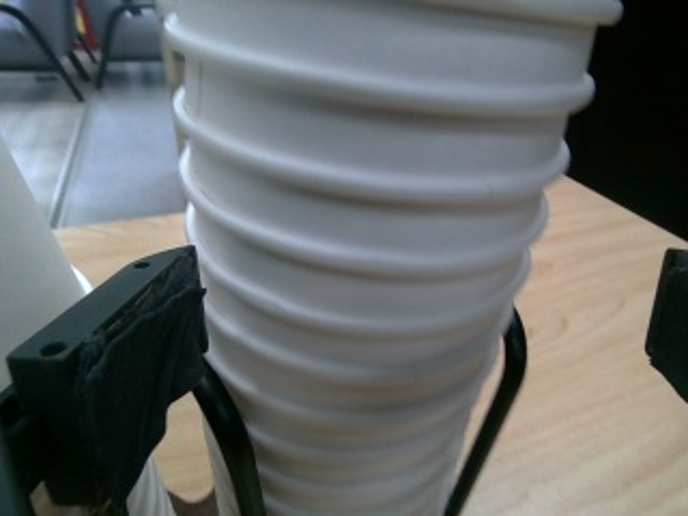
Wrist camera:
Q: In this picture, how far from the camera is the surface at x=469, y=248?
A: 0.084 m
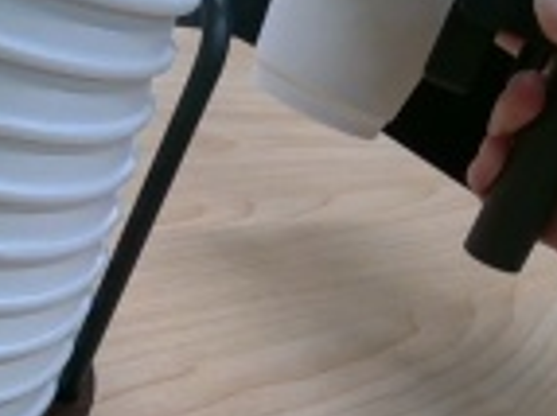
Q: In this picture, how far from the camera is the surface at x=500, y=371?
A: 0.371 m
